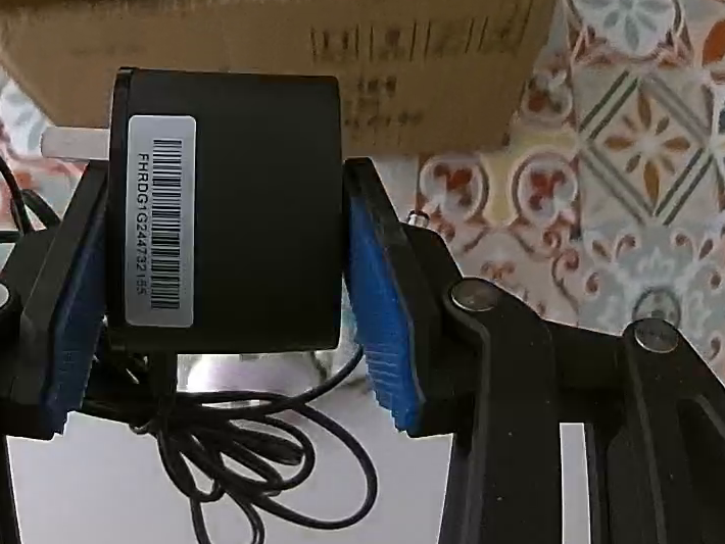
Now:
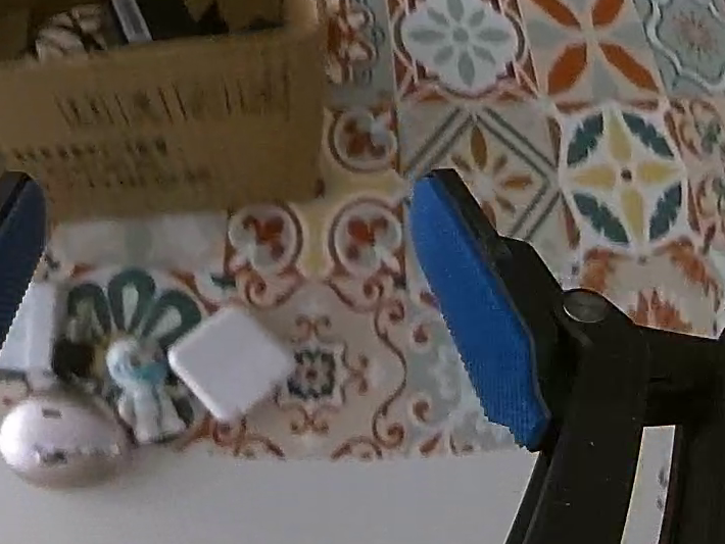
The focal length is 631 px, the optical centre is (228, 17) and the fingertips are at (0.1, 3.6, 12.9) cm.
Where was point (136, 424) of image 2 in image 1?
[331, 365]
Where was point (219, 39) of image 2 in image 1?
out of view
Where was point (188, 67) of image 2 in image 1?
[440, 1]
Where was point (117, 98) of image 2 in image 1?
[372, 30]
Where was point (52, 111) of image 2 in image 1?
[303, 42]
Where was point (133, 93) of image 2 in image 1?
[387, 26]
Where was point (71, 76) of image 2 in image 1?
[332, 5]
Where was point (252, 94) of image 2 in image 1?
[493, 32]
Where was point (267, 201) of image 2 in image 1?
[458, 150]
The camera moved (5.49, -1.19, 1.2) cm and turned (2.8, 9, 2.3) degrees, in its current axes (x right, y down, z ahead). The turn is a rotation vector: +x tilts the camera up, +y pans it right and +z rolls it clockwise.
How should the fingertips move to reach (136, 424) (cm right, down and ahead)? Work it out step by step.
Same point in image 1: (331, 365)
Lens distortion: too large to triangulate
Depth by eye: about 23.7 cm
Right of the camera: about -4.1 cm
Down from the camera: about 18.1 cm
From the fingertips = (right, down, depth) - fingertips = (-4.1, 18.1, 23.7) - (0.1, 3.6, 12.9) = (-4.2, 14.5, 10.8) cm
Would the fingertips close on that exact spot? no
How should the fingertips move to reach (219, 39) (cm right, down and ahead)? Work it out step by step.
Same point in image 1: out of view, so can't triangulate
Depth by eye: about 19.8 cm
Right of the camera = (x - centre x) * depth / focal length = (219 - 228) * 19.8 / 631 = -0.3 cm
Down from the camera = (y - centre y) * depth / focal length = (39 - 17) * 19.8 / 631 = 0.7 cm
From the fingertips = (right, down, depth) - fingertips = (-0.3, 0.7, 19.8) - (0.1, 3.6, 12.9) = (-0.4, -2.9, 6.9) cm
Would the fingertips close on that exact spot? no
